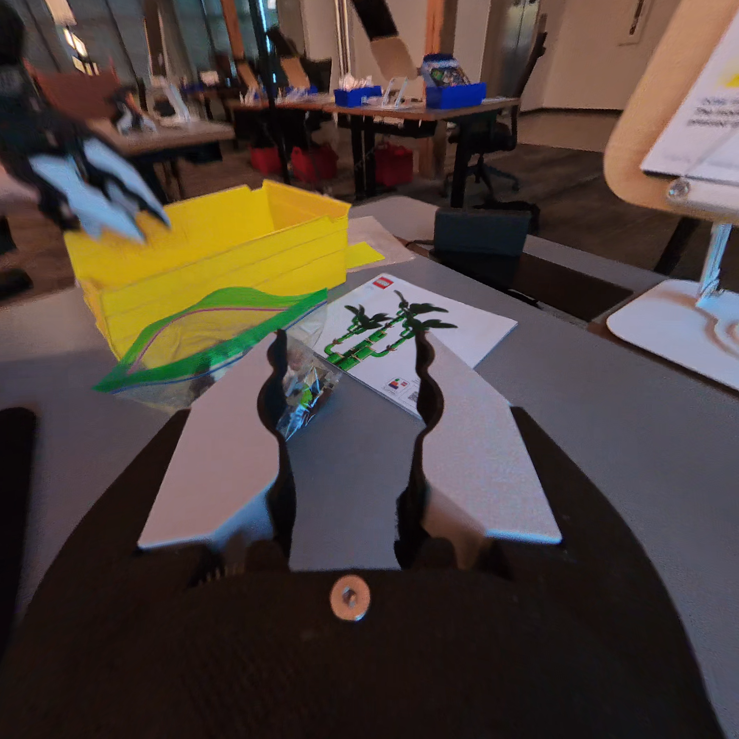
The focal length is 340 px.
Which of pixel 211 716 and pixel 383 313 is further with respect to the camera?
pixel 383 313

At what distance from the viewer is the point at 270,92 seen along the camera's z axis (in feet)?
8.353

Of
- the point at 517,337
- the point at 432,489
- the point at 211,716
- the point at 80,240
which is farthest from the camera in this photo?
the point at 80,240

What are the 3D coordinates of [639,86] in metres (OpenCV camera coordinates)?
(0.223, -0.235, 0.285)

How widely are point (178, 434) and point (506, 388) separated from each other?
0.926 ft

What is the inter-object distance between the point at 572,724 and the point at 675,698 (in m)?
0.017

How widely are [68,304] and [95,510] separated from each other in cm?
57.3

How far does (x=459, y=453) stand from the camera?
0.080 meters

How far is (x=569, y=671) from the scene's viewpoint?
0.045m

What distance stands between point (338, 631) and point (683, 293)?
0.518 m

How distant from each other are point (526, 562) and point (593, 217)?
121.19 inches

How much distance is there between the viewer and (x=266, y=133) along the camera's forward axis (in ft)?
12.258

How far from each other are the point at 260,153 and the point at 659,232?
378.6cm

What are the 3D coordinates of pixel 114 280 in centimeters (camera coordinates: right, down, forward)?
(-34.6, -12.2, 44.4)

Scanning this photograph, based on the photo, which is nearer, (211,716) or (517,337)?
(211,716)

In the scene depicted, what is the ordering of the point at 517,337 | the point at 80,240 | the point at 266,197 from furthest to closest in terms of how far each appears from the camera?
the point at 266,197, the point at 80,240, the point at 517,337

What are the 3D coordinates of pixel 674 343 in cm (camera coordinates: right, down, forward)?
(29.0, -2.6, 33.8)

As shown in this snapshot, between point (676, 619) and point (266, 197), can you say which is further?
point (266, 197)

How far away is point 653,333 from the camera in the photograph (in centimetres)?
35.0

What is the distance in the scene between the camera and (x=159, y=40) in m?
1.391

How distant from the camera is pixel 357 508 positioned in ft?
0.769

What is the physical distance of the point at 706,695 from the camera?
0.048 metres

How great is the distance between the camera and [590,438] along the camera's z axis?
0.876 feet
